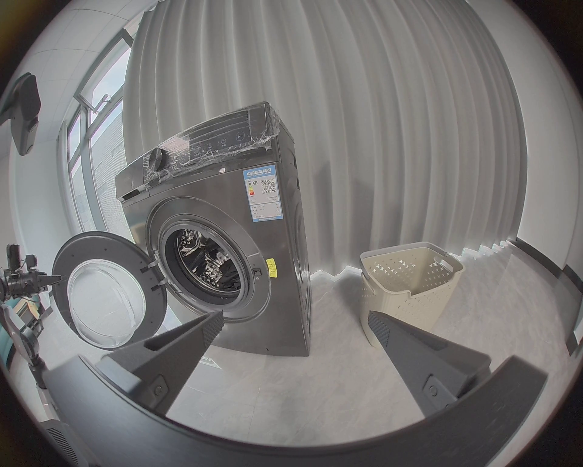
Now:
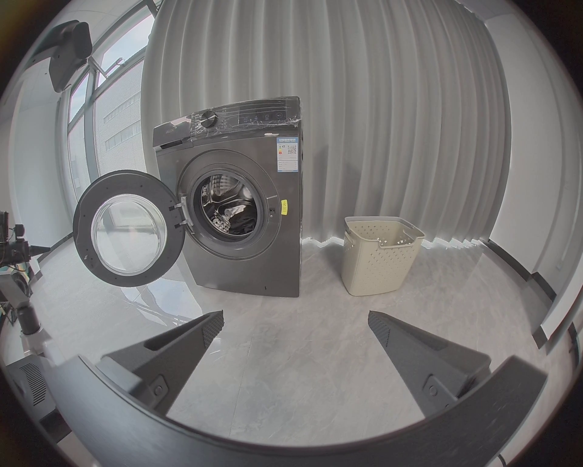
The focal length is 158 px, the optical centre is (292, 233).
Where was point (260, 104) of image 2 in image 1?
[213, 125]
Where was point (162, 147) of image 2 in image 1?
[124, 198]
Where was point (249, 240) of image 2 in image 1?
[237, 304]
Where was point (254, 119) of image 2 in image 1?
[207, 149]
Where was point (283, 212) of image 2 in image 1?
[272, 275]
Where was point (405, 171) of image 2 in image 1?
[425, 180]
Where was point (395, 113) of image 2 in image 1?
[404, 110]
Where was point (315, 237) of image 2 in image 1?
[327, 270]
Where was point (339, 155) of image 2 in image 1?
[345, 172]
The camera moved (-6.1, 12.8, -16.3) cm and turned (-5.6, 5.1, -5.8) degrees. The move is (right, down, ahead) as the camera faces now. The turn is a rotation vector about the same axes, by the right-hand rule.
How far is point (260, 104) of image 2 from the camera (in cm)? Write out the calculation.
In image 1: (213, 125)
Lens distortion: too large to triangulate
Depth: about 38.6 cm
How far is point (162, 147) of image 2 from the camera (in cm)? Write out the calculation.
In image 1: (124, 198)
Lens distortion: too large to triangulate
Depth: about 45.4 cm
